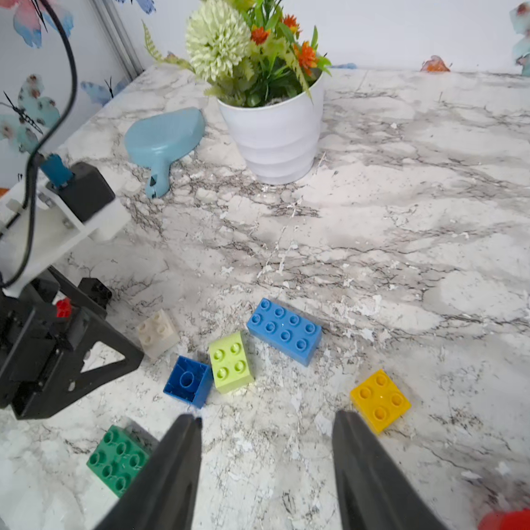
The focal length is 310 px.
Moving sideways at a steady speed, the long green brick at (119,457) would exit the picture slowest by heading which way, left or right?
right
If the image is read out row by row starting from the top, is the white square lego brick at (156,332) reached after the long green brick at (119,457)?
no
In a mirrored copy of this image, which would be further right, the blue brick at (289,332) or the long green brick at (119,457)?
the long green brick
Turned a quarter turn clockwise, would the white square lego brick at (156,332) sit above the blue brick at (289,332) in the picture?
yes
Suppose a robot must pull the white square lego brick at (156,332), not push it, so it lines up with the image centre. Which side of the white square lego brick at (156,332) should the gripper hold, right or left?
right
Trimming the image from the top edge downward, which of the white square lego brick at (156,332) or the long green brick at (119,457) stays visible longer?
the long green brick
